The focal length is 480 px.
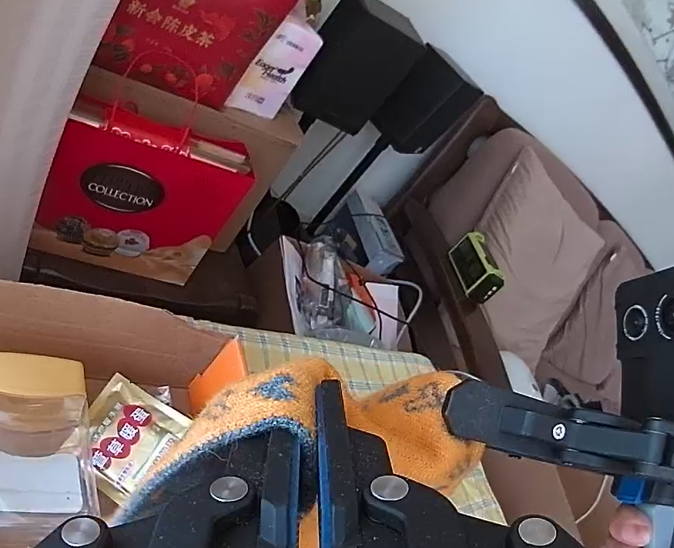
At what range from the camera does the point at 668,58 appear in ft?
3.895

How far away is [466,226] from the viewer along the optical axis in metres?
1.186

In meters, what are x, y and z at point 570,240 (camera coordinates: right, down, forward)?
(0.691, -0.097, 1.285)

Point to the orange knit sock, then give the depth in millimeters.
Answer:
(411, 432), 138 millimeters

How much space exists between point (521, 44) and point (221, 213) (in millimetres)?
937

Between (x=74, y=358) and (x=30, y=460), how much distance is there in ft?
0.373

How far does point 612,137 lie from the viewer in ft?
4.569

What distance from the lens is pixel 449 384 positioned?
0.145 metres

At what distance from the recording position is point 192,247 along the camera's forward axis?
0.689 meters

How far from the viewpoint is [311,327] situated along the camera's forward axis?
82.0 centimetres

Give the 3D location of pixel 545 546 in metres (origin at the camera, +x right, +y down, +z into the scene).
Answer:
(0.034, 0.043, 0.062)

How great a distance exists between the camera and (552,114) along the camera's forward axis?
1.272 meters

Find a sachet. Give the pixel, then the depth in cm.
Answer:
(126, 432), 31.8 cm

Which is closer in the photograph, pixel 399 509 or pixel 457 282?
pixel 399 509

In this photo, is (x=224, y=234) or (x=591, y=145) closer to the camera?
(x=224, y=234)

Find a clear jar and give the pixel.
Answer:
(26, 440)

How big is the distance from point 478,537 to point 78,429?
0.938ft

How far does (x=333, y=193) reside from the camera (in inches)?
46.70

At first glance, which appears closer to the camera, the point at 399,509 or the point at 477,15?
the point at 399,509

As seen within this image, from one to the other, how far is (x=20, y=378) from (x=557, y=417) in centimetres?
30.6
